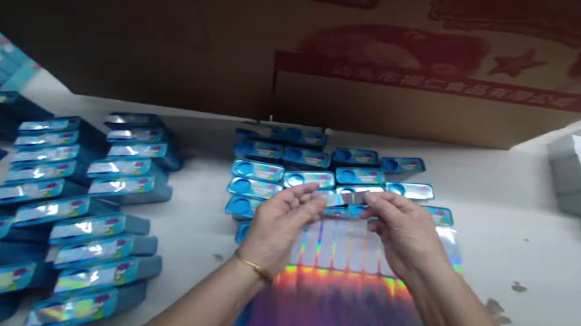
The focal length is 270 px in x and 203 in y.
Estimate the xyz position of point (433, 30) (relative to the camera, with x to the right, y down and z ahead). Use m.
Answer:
(0.166, -0.200, 0.266)

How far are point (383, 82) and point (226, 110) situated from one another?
395 mm

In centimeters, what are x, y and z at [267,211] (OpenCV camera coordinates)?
(-2.4, 6.6, 33.5)

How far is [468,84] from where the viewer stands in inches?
14.48

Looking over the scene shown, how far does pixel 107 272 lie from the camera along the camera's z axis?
1.331 feet

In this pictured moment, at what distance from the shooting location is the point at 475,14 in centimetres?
23.4

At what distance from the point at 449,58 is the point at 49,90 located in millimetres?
793

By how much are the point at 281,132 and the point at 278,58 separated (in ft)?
0.595

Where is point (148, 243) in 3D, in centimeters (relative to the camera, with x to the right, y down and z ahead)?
(-21.9, 15.6, 51.2)

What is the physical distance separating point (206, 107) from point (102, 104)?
21.5cm

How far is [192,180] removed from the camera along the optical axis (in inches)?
21.72

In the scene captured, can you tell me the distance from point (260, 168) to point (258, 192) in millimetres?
46

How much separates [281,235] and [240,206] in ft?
0.493

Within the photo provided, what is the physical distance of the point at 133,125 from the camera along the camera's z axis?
0.487 m

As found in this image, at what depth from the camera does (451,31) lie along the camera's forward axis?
26.3cm

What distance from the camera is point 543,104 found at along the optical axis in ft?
1.292

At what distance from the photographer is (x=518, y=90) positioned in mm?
367

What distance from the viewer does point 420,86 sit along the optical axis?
0.380 m
